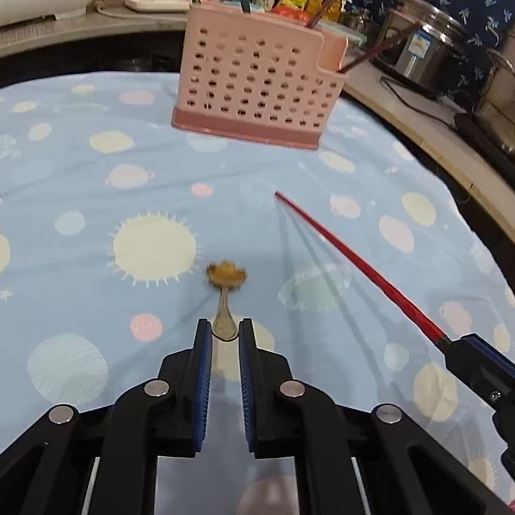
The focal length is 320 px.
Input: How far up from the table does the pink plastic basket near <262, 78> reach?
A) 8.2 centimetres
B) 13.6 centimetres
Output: B) 13.6 centimetres
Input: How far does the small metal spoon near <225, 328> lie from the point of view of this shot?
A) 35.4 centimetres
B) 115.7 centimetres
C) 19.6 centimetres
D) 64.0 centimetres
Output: C) 19.6 centimetres
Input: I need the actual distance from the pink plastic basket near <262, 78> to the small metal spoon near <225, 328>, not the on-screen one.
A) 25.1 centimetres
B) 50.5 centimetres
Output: A) 25.1 centimetres
